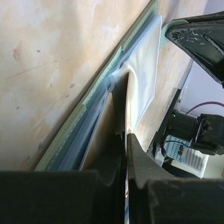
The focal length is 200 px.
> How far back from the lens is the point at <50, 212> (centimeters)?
3.0 cm
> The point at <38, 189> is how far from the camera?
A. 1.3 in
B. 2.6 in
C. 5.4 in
A
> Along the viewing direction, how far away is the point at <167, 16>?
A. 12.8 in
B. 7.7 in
B
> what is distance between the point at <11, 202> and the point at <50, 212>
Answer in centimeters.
0.6 cm
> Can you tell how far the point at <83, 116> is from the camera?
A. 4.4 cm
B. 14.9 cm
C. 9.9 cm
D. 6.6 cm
C
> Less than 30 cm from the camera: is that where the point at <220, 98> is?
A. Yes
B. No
B
